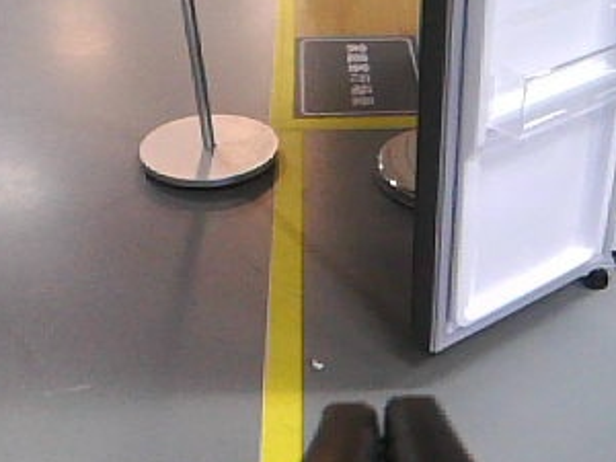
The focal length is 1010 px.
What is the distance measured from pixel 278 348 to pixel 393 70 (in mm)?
1029

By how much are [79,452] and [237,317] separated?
0.333m

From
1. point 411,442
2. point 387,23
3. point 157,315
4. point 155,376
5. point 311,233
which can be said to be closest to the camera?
point 411,442

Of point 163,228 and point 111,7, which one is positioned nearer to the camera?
point 163,228

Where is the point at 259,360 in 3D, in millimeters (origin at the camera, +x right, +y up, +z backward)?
(-71, -192, -1513)

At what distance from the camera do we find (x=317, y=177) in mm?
1955

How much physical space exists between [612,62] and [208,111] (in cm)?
86.6

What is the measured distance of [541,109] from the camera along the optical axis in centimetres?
126.1

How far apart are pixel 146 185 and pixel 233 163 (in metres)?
0.169

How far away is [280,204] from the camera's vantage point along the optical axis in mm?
1878

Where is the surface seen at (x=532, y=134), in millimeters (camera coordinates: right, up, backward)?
(281, 121, -1254)

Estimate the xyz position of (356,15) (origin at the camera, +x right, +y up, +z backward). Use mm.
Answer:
(127, 571, -2674)

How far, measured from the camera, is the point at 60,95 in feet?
7.584

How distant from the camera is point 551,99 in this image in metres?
1.269

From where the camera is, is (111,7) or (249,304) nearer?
(249,304)

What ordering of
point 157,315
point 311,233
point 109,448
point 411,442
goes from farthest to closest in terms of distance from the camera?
point 311,233 → point 157,315 → point 109,448 → point 411,442

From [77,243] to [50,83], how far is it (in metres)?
0.698

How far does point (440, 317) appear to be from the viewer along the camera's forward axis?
4.574ft

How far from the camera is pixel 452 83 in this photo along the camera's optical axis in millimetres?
1196

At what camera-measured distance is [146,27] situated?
263.7cm

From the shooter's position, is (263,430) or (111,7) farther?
(111,7)

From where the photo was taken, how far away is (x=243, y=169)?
76.29 inches

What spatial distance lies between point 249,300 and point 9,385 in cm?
37.5
